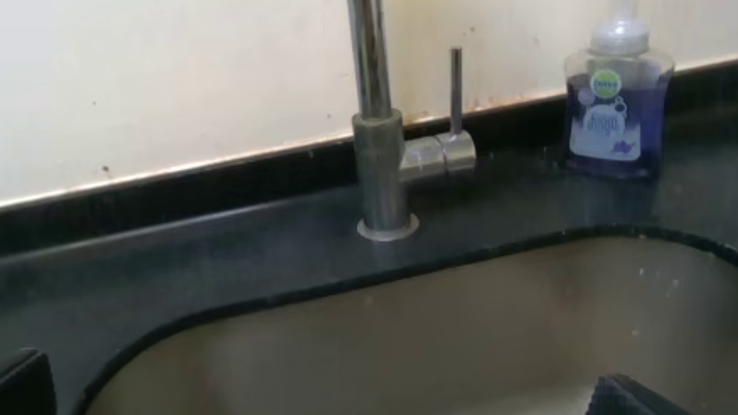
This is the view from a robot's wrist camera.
left or right from the jaws to the soap bottle at (x=619, y=103) - right
gripper approach distance the soap bottle at (x=619, y=103) - 251 mm
